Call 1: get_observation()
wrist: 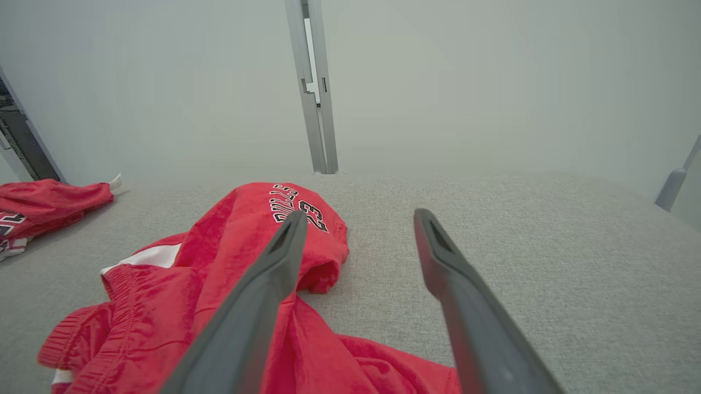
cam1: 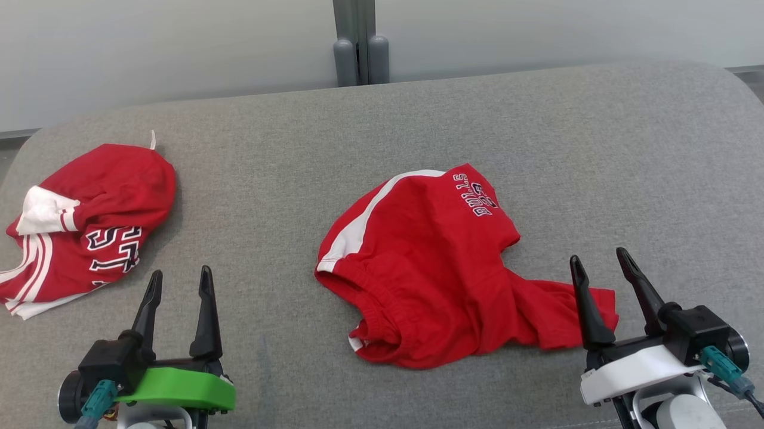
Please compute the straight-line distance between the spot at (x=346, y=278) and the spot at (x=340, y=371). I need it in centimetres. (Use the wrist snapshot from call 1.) 10.1 centimetres.
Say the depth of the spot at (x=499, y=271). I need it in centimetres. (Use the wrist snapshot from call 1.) 25.3 centimetres.
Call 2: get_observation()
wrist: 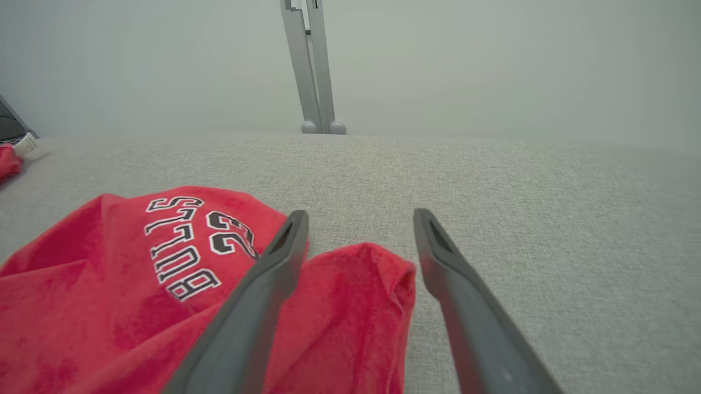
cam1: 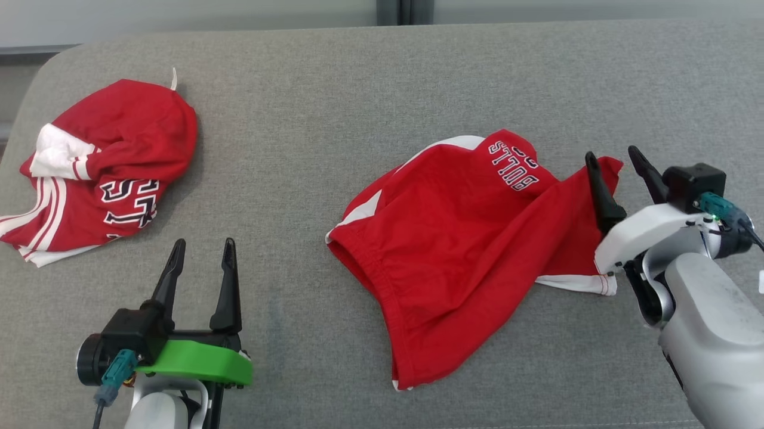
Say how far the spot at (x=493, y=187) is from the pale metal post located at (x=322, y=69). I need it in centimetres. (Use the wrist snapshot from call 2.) 45.8 centimetres.
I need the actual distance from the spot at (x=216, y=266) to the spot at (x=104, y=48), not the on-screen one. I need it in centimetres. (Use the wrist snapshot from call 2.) 80.8 centimetres.
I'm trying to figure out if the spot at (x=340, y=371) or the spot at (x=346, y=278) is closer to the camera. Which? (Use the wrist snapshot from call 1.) The spot at (x=340, y=371).
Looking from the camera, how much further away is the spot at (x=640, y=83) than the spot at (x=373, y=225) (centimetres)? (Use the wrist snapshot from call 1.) 27.2 centimetres.
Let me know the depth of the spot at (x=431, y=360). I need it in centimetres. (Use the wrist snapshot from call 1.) 19.1 centimetres.
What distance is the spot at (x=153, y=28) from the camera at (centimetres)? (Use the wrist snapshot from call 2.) 56.3 centimetres.
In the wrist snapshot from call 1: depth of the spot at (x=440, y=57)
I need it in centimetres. 63.0 centimetres.
